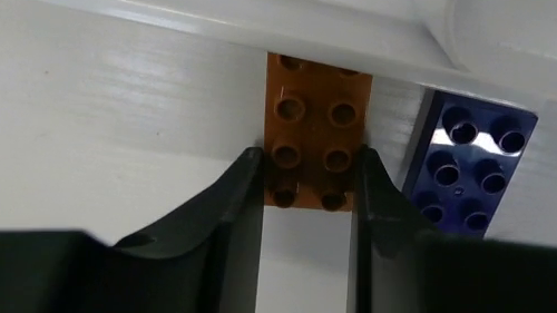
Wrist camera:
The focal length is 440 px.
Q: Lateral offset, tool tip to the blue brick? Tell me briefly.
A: From here, 5.4 cm to the right.
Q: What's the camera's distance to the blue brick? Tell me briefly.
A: 13.5 cm.
